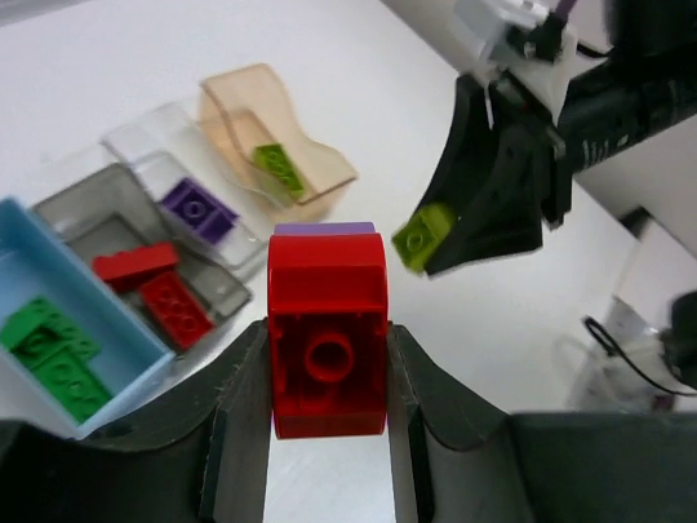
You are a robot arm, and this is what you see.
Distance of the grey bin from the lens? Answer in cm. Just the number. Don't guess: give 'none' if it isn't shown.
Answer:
41.0
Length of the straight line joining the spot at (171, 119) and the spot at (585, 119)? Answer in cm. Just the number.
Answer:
40.9
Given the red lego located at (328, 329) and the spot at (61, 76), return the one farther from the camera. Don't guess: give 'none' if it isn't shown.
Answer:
spot at (61, 76)
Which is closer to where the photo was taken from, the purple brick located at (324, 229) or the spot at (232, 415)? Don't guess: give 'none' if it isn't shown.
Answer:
spot at (232, 415)
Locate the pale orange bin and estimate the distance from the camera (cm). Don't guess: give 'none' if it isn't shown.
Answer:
(247, 91), 55.3 cm
